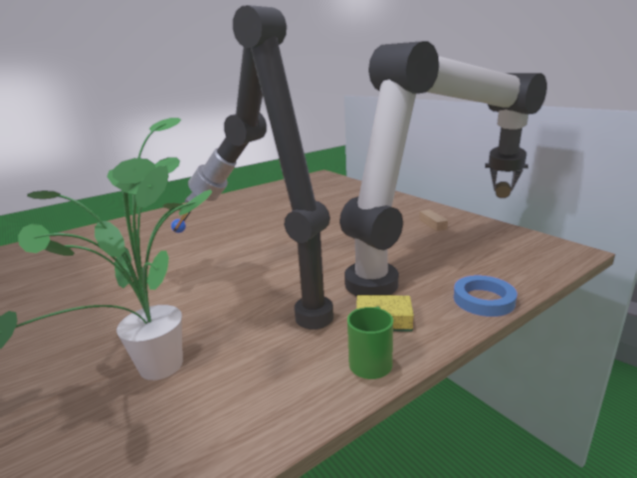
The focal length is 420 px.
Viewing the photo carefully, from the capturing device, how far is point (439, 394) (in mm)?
1644

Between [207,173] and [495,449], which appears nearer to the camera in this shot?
[207,173]

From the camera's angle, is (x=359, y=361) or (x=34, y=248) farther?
(x=359, y=361)

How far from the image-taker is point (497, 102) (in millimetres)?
891

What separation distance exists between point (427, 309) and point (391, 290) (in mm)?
81

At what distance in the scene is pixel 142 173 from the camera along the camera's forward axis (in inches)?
21.64

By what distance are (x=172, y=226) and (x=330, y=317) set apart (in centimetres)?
39.5

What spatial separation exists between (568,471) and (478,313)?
95.4 centimetres

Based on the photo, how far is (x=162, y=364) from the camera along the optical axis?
0.646 meters

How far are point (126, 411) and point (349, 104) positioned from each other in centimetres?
146.9

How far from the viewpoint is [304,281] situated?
2.404 feet

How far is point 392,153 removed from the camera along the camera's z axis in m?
0.765

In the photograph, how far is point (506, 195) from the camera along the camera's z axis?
107.3 cm

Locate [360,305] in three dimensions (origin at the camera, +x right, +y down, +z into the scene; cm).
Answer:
(7.6, 11.9, 75.3)

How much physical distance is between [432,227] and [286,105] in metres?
0.651

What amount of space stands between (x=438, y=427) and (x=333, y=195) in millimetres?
909

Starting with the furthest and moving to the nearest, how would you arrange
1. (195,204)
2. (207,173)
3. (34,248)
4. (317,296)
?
(207,173), (317,296), (195,204), (34,248)

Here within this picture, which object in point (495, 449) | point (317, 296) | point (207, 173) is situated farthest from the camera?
point (495, 449)

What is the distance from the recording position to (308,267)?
717 mm

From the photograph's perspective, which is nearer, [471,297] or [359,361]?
[359,361]

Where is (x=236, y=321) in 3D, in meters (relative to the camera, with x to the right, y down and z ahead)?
(-0.155, 0.155, 0.794)

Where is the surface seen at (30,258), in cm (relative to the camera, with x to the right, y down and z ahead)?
(-77.0, 5.2, 112.1)

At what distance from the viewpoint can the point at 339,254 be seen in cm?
103.4
